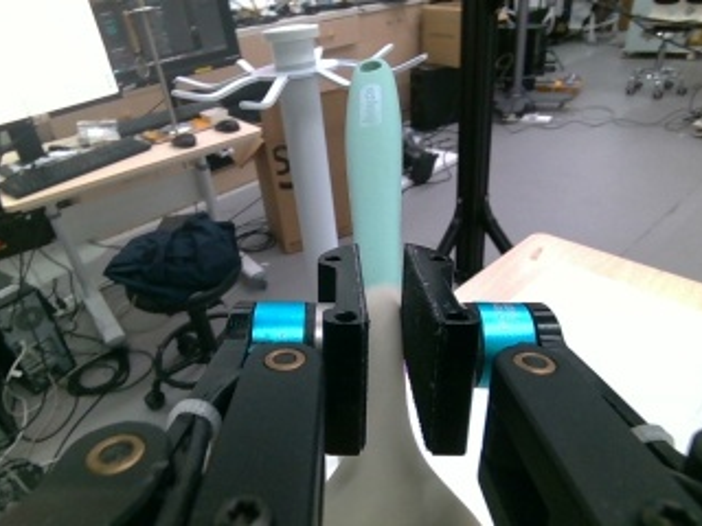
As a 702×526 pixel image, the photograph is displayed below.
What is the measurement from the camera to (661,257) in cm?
187.5

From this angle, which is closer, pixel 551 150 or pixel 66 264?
pixel 66 264

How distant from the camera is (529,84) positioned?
3970mm

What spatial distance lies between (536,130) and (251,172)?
75.89 inches

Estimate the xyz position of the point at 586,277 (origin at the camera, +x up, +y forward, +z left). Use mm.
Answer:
(-22, 758, -370)

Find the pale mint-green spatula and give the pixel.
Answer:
[378,165]

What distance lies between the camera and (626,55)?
4.850m

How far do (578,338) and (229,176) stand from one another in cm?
244.4

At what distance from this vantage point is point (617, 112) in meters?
3.379

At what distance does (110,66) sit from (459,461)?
62.93 inches

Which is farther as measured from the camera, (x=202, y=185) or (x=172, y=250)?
(x=202, y=185)

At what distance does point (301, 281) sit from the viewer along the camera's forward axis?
1.959 metres

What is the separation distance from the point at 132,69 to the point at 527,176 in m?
2.014

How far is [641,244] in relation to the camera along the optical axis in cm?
196.5

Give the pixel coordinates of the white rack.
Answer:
(301, 132)

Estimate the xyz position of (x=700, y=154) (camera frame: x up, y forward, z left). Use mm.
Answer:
(596, 2655, -1918)

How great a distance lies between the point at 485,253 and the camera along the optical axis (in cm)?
195.2

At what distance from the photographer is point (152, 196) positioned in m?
1.870

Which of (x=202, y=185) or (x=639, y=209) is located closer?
(x=202, y=185)
